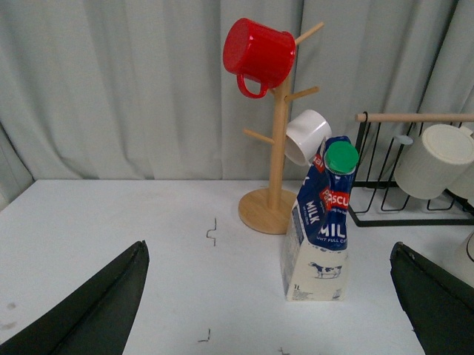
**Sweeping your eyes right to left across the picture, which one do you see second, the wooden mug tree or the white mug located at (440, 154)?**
the wooden mug tree

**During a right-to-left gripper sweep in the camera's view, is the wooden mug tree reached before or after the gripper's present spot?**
before

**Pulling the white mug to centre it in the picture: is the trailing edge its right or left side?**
right

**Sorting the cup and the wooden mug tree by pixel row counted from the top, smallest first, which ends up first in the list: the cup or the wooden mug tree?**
the cup

